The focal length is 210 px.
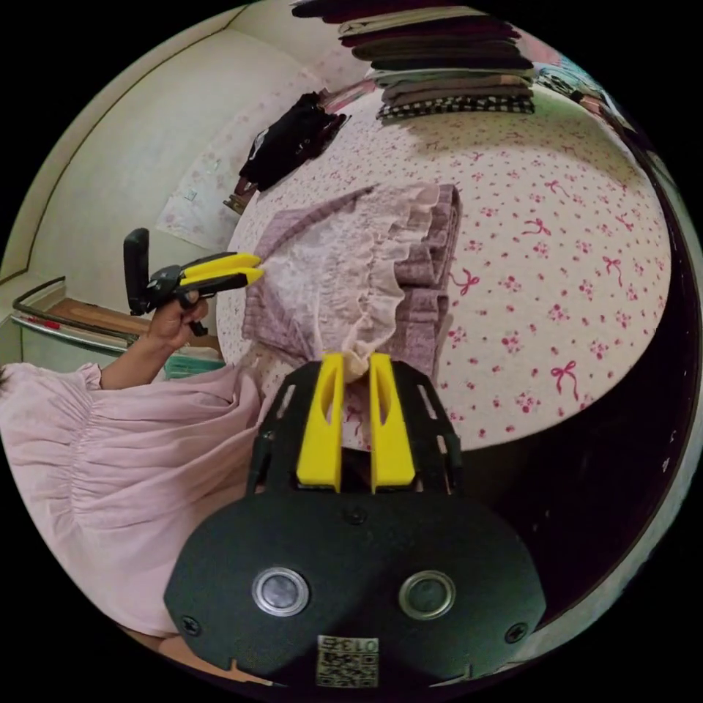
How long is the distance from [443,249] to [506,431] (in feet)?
0.673

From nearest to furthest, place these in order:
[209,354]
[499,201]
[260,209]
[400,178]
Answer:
1. [499,201]
2. [400,178]
3. [260,209]
4. [209,354]

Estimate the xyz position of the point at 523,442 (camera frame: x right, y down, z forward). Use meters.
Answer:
(0.166, 0.082, 0.147)

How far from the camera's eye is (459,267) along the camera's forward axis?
206mm

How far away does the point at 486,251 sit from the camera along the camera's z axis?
0.188m

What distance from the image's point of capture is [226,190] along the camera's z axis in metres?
1.479

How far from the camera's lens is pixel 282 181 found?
0.609 m

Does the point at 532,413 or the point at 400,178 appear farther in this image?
the point at 400,178

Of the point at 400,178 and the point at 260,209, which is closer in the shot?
the point at 400,178

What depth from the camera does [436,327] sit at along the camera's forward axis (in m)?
0.200

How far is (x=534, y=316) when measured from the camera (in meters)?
0.152

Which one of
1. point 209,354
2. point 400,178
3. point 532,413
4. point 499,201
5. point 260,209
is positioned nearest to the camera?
point 532,413

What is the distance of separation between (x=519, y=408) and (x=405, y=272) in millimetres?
177

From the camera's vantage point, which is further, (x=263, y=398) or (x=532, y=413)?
(x=263, y=398)

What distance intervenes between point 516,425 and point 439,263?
186 millimetres

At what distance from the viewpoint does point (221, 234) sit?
5.619 ft

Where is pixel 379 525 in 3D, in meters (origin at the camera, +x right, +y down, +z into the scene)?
(0.007, 0.043, 0.042)

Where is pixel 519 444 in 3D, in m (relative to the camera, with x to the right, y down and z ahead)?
(0.163, 0.085, 0.149)

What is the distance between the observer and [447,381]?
197 mm

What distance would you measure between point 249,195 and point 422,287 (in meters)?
2.238

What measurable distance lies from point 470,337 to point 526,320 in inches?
2.46

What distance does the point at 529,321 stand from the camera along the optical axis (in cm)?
15.5

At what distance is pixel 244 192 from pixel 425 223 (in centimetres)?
231.0
